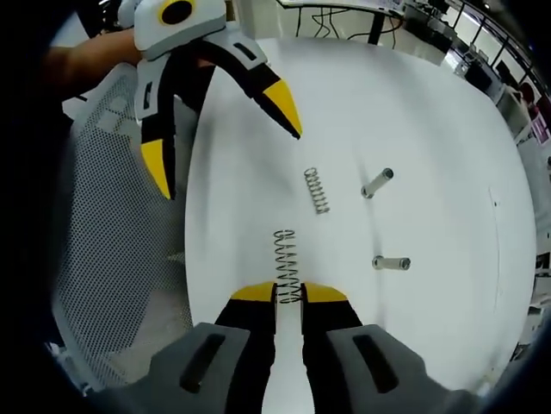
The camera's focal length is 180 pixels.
- the spot at pixel (313,123) depth (from camera) (m): 0.237
- the spot at pixel (241,241)–the spot at pixel (325,173) distance (m): 0.126
- the spot at pixel (213,221) distance from viewpoint (m): 0.205
- estimated 3D distance, the spot at pixel (199,279) to the spot at pixel (213,221) (m): 0.072
- the spot at pixel (237,116) distance from viewpoint (m): 0.248
- the spot at pixel (325,173) range from camera (m): 0.215
